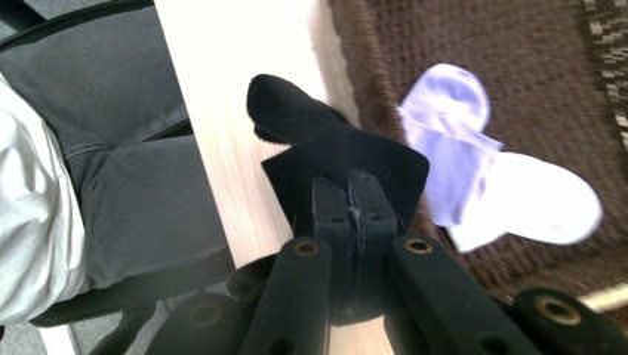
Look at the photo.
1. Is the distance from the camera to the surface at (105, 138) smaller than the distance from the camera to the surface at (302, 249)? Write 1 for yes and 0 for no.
0
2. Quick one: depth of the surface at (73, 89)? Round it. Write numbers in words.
Forty-two centimetres
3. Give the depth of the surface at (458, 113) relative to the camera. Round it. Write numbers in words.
Thirty-three centimetres
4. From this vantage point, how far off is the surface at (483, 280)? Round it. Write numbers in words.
Thirty-four centimetres
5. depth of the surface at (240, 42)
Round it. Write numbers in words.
Thirty-four centimetres
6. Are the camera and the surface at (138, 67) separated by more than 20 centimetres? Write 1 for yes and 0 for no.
1
